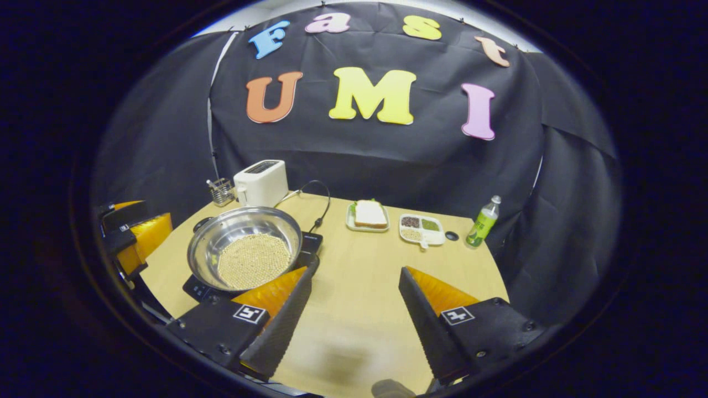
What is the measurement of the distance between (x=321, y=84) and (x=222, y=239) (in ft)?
2.59

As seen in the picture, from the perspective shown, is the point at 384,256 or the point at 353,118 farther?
the point at 353,118

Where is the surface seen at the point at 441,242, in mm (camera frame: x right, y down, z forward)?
(281, 148, 526)

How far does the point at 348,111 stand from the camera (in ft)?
2.25

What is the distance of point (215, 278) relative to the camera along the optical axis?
0.25 meters

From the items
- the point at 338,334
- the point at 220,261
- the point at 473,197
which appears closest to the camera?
the point at 338,334

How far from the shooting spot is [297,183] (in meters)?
0.89

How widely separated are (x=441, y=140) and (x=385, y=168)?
0.30m

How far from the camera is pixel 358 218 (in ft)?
1.94

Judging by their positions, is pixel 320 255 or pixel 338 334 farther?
pixel 320 255

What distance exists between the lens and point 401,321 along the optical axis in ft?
0.97

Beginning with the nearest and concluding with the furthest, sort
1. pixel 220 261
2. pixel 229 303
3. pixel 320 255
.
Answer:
pixel 229 303, pixel 220 261, pixel 320 255

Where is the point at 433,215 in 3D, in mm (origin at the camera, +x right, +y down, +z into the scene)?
(331, 58, 708)

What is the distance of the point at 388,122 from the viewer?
2.255 feet

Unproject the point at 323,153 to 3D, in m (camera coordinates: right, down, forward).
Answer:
(-0.151, -0.261, 0.794)

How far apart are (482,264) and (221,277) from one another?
72.1cm

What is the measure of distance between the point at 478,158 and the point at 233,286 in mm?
1010

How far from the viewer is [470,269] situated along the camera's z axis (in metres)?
0.42

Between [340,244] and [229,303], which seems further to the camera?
[340,244]

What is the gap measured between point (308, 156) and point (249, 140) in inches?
14.61

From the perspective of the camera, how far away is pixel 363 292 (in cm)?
37.4

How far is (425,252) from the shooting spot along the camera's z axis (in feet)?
1.66

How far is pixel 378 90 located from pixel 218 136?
937mm
